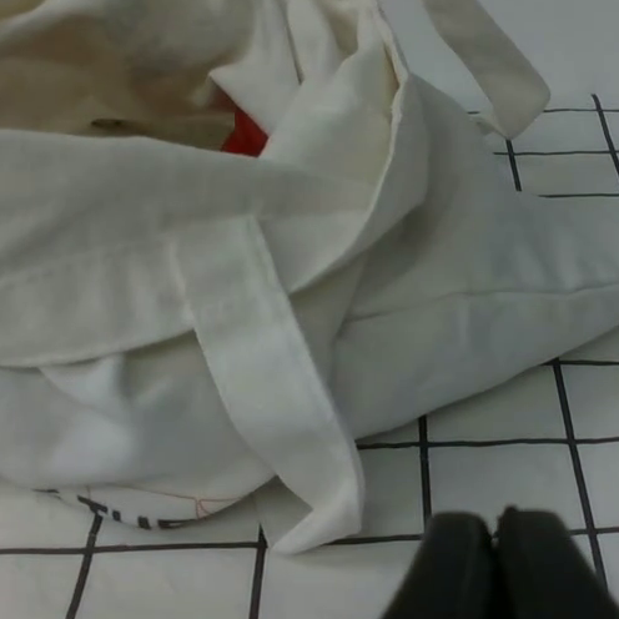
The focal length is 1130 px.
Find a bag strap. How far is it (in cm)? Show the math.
Position in the image: (242, 317)
Endpoints: (213, 221), (331, 541)
Size in the image = sqrt((331 - 213)^2 + (541 - 221)^2) = 341 px
Real size ≈ 9.5 cm
Distance = focal length * real size / size in the image = 1130 * 9.5 / 341 = 31.5 cm
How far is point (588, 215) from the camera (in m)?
0.427
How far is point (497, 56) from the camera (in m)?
0.381
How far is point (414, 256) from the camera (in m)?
0.339
